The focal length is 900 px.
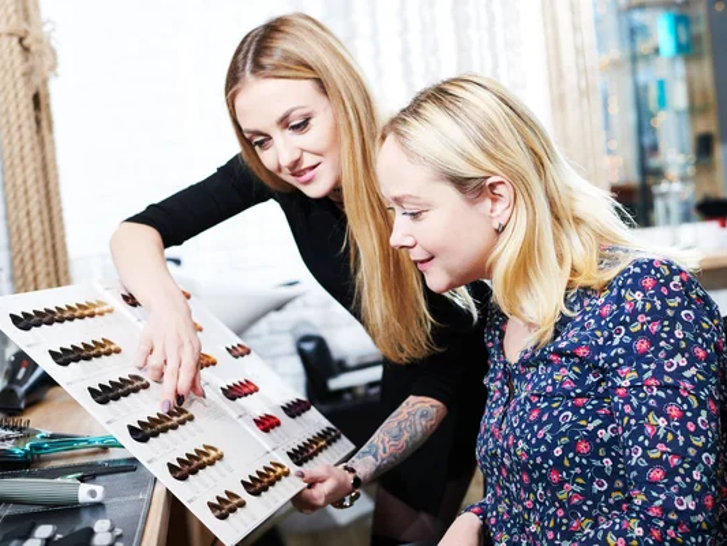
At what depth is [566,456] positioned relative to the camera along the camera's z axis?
1.13m

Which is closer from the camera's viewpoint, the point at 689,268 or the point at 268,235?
the point at 689,268

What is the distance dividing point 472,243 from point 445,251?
0.04 metres

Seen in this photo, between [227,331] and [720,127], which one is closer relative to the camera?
[227,331]

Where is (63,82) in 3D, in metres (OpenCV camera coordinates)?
(-1.08, -0.68, 3.23)

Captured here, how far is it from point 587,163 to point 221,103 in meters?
1.40

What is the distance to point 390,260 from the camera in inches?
63.1

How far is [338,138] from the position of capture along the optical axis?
1581 millimetres

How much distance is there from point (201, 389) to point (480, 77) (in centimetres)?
60

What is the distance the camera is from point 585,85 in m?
3.46

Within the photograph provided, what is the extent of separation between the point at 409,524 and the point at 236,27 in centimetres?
212

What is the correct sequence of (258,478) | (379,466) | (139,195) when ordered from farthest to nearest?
(139,195) > (379,466) > (258,478)

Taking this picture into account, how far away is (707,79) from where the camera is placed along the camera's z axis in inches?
153

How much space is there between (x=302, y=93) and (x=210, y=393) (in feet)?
1.77

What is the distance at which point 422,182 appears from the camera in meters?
1.24

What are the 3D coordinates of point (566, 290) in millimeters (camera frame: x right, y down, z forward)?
(273, 23, 1219)

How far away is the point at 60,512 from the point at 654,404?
2.27ft

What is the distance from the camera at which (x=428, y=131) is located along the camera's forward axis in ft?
4.08

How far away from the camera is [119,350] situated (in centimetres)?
127

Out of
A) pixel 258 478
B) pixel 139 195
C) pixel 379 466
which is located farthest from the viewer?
pixel 139 195

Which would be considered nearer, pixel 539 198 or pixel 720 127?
pixel 539 198

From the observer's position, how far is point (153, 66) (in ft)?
10.8

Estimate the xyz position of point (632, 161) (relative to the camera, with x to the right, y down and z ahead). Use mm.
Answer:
(1153, -477, 3896)
